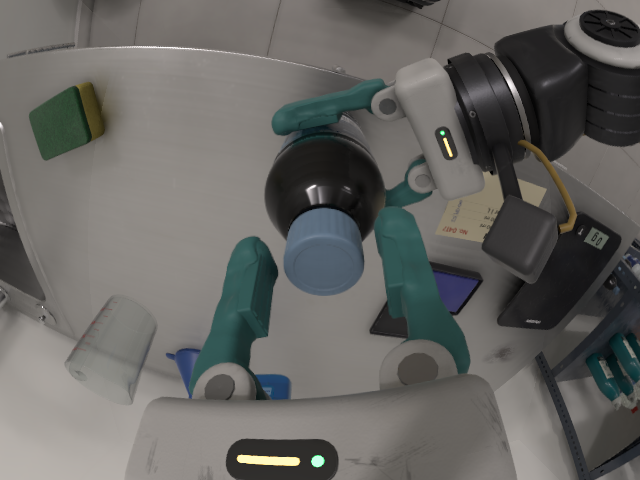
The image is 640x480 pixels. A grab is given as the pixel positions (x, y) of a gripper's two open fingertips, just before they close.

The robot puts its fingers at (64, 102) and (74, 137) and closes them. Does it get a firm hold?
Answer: No

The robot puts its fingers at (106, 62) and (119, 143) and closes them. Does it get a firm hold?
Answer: No

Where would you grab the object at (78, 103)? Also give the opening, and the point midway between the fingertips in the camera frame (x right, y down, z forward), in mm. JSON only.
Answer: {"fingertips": [[60, 85], [80, 154]], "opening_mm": 87, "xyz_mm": [-283, -135, 229]}

